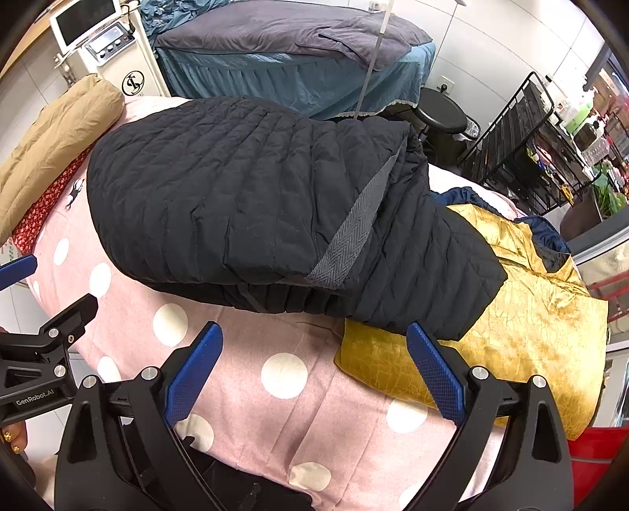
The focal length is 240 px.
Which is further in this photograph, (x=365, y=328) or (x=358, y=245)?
(x=365, y=328)

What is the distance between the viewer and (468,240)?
0.680ft

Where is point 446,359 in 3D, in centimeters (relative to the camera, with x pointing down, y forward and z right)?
(3.9, 7.5, 5.0)

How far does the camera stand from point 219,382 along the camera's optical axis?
281mm

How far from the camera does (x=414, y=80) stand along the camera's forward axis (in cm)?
64.4

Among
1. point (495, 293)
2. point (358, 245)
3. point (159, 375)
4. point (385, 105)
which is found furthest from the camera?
point (385, 105)

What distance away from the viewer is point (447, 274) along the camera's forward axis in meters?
0.195

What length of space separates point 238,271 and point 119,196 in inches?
4.51

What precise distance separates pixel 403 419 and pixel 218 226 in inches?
13.82

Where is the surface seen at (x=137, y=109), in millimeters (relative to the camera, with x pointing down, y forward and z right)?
(-417, 456, -502)

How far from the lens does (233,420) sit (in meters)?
0.264

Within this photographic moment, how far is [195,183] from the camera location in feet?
0.446

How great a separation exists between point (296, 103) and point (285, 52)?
24.0 centimetres

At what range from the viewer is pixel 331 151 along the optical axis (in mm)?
151

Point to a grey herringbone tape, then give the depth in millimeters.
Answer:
(354,232), 125 millimeters

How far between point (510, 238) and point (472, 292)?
174 millimetres

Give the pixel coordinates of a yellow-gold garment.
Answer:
(531, 315)

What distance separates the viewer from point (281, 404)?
0.933 feet

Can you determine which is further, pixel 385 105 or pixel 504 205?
pixel 385 105
